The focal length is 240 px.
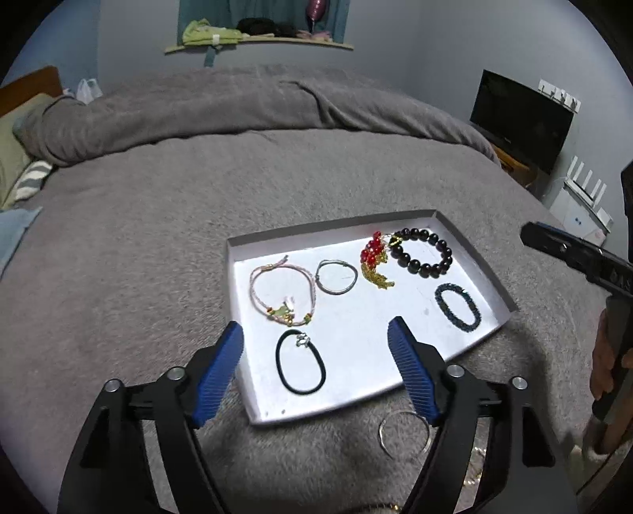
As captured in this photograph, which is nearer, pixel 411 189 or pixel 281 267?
pixel 281 267

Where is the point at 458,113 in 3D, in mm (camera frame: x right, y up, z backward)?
(1100, 1144, -1391)

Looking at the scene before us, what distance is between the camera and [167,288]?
23.4 centimetres

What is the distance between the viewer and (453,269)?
11.35 inches

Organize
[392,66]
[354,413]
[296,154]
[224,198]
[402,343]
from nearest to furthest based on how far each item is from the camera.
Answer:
1. [402,343]
2. [354,413]
3. [224,198]
4. [296,154]
5. [392,66]

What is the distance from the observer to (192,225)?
0.304 meters

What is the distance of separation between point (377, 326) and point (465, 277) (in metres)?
0.152

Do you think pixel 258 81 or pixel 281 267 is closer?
pixel 281 267

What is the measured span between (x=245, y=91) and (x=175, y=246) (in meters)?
0.542

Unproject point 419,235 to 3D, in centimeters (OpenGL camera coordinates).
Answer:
(14.3, 3.6, -31.6)

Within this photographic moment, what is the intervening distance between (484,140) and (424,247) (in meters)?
0.816

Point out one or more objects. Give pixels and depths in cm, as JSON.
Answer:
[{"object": "tray", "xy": [237, 253], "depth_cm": 26.8}, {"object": "bed", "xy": [158, 237], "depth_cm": 28.4}]

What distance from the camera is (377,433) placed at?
0.519 ft

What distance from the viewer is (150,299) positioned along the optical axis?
221 millimetres

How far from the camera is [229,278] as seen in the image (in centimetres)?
22.8

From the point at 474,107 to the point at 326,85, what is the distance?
135.8 centimetres

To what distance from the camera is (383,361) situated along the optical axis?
205 mm

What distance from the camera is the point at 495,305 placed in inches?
9.47
